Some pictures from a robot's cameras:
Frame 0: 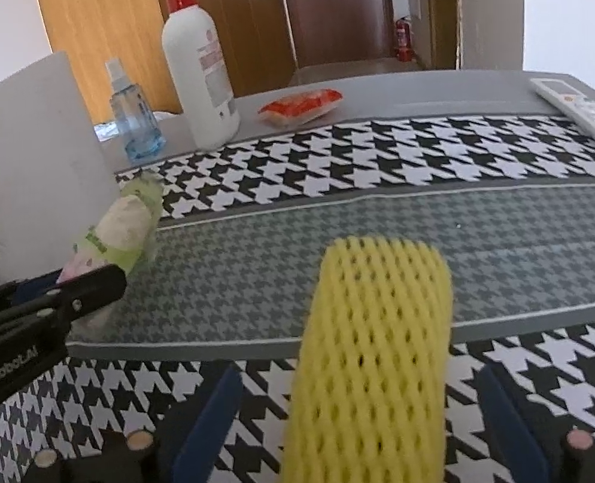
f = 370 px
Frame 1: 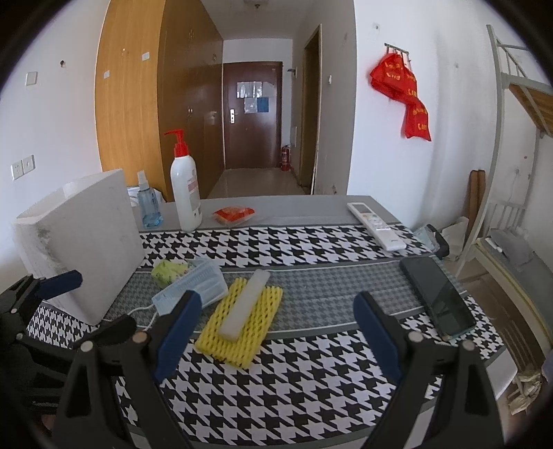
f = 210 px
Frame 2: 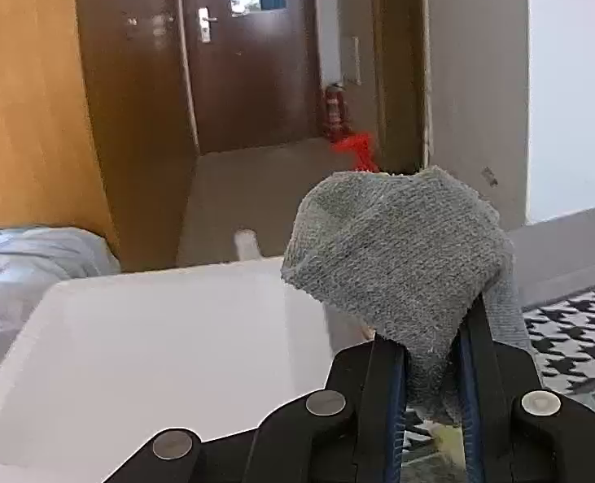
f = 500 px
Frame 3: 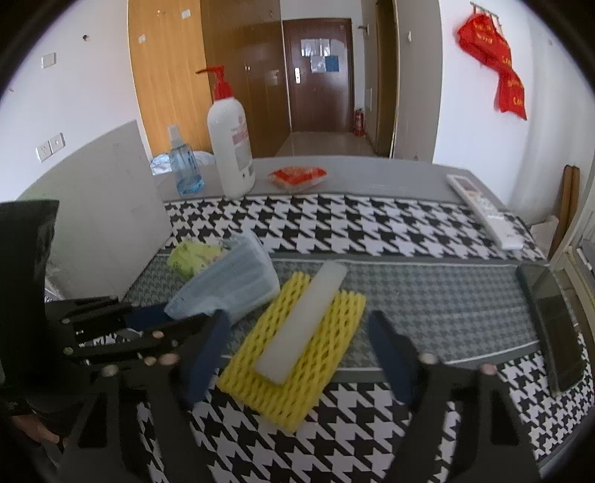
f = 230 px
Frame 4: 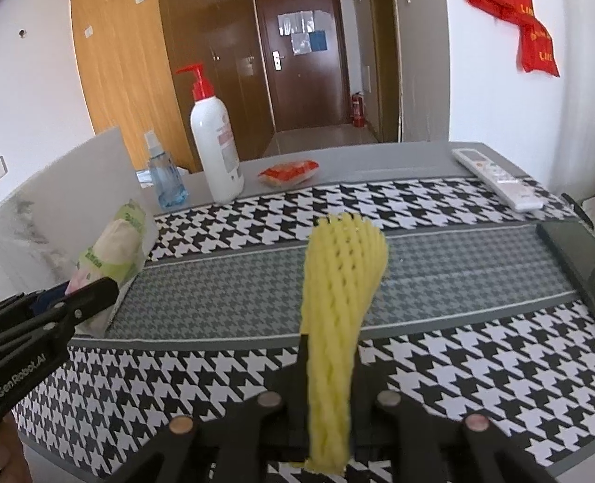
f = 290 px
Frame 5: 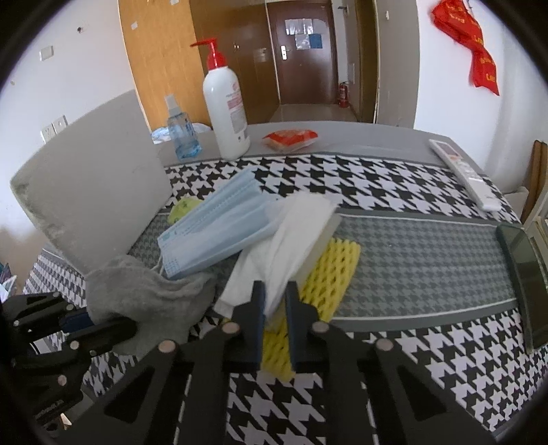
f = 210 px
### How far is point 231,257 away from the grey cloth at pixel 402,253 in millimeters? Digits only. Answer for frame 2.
2234

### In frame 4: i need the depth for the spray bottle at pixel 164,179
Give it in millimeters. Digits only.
406

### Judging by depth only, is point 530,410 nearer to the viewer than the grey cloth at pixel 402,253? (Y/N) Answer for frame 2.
Y.

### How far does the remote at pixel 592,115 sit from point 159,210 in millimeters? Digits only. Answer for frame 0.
354

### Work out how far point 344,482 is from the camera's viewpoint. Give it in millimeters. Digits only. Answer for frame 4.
109

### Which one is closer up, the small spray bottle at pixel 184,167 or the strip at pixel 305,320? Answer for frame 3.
strip

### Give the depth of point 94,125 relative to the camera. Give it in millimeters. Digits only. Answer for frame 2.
1321

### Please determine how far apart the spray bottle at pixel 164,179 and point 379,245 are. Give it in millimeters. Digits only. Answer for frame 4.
379

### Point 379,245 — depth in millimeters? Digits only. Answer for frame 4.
134

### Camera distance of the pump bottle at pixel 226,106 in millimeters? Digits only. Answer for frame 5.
247

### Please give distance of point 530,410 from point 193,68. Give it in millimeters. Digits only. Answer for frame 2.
3863

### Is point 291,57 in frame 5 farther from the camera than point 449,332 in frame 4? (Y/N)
Y.

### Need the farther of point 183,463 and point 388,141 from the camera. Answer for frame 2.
point 388,141

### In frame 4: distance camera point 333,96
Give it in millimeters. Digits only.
3399

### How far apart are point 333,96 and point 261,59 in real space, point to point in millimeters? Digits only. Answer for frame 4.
1061

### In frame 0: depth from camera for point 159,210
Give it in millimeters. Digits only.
204

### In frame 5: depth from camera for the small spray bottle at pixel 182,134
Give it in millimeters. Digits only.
316

